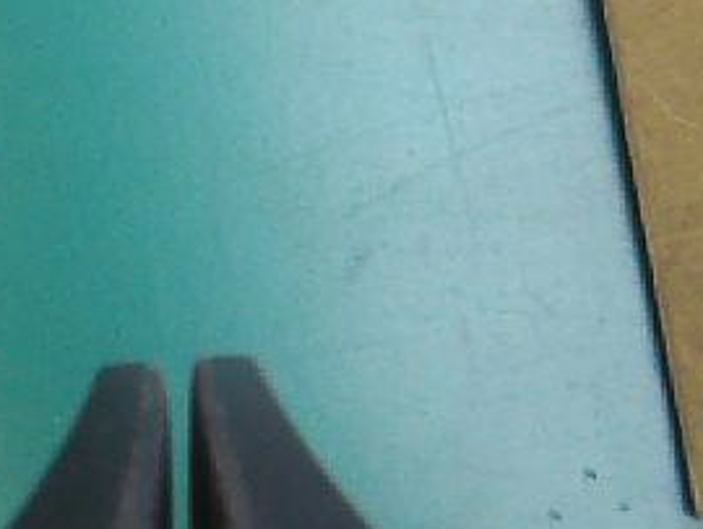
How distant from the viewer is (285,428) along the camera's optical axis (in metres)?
0.101

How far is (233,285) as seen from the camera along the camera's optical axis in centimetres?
35.1

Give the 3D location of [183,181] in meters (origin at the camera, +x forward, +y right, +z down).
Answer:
(0.355, -0.046, -0.023)

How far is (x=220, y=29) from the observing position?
0.363 m

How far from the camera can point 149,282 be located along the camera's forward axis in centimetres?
35.0

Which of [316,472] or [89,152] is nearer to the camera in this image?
[316,472]

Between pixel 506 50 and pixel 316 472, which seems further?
pixel 506 50

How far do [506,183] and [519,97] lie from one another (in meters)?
0.025

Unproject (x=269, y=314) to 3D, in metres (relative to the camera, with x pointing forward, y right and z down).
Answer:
(0.351, -0.022, 0.013)

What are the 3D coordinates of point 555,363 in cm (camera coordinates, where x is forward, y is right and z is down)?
(35.3, 5.2, 2.5)

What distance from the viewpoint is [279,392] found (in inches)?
13.63

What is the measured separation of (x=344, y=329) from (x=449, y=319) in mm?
28

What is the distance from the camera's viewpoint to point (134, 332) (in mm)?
347

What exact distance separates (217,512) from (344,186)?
0.873 ft

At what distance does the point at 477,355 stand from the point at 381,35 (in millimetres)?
93

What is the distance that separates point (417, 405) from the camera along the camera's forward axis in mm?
350

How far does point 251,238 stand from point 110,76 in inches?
2.43

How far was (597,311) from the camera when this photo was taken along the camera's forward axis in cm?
35.5

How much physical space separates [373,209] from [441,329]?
1.44 inches

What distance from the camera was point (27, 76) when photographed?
1.170 ft
